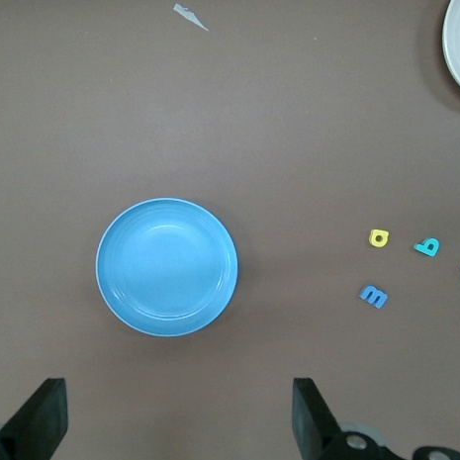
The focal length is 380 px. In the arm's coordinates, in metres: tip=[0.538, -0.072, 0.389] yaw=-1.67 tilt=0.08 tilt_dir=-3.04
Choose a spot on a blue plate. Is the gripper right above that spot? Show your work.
Blue plate: pixel (168, 267)
Spot straight below the gripper: (193, 240)
Offset right in the picture ≈ -0.037 m
Offset up in the picture ≈ -0.039 m
Picture right, in the arm's axes = (cos(yaw), sin(yaw)) = (cos(-1.67), sin(-1.67)) = (-0.099, -0.995)
Picture up, in the arm's axes = (-sin(yaw), cos(yaw)) = (0.995, -0.099)
Move = offset right × picture right + offset up × picture up = -0.037 × (-0.099, -0.995) + (-0.039) × (0.995, -0.099) = (-0.035, 0.041) m
Goal = tip + move = (0.538, -0.072) + (-0.035, 0.041) = (0.503, -0.031) m
Distance to move = √((-0.035)² + 0.041²) = 0.054 m
Lined up (within 0.02 m)? 0.054 ≥ 0.02, so no
